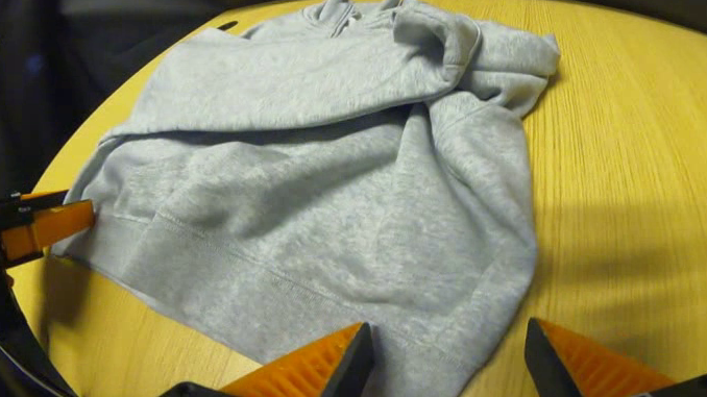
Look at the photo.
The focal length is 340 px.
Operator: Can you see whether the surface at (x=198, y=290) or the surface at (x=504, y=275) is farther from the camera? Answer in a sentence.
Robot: I'd go with the surface at (x=198, y=290).
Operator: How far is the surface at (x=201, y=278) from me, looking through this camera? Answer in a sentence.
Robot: Its depth is about 17.4 cm.
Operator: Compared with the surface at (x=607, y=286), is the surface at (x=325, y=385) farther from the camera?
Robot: No
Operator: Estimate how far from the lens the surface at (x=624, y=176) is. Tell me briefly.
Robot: Maybe 16.2 cm.
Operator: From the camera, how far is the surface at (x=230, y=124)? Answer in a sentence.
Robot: It's about 23.2 cm away.
